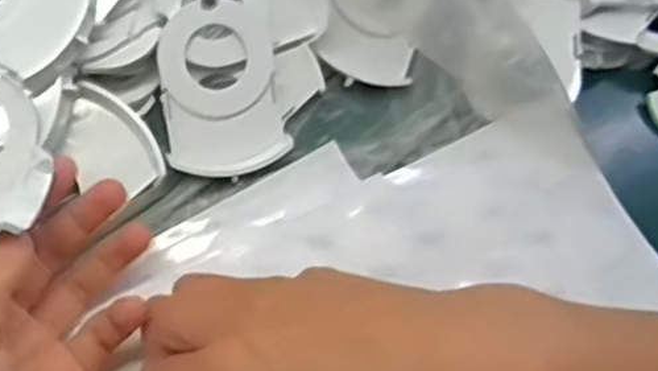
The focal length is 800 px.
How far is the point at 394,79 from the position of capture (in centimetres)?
41.9

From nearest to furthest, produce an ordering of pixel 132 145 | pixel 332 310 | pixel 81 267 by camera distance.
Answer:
pixel 332 310
pixel 81 267
pixel 132 145

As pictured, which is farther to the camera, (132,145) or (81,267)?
(132,145)

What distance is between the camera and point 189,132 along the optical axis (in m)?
0.368

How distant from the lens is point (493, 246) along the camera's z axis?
392mm

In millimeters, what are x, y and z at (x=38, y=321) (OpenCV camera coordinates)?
(-116, 54, 303)

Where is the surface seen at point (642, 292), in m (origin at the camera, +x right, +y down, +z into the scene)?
(0.136, 0.049, 0.394)

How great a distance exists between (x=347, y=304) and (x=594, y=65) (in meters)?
0.244

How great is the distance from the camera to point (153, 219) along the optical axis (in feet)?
1.183

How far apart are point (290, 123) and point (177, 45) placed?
0.066m

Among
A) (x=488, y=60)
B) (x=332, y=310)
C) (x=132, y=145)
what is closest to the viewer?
(x=332, y=310)

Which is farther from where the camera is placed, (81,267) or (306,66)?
(306,66)

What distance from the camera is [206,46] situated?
372 millimetres

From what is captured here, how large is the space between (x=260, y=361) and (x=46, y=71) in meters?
0.160

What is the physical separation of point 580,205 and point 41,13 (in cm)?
26.2

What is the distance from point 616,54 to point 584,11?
0.093 ft

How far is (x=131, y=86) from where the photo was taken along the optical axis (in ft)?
1.233

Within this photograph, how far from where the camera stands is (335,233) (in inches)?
14.72

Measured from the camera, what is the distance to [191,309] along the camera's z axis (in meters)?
0.293

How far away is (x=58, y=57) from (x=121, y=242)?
8.5cm

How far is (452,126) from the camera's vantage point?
0.418m

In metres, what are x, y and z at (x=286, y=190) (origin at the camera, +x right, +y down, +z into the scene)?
(-0.021, 0.003, 0.381)

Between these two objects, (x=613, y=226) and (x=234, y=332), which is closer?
(x=234, y=332)
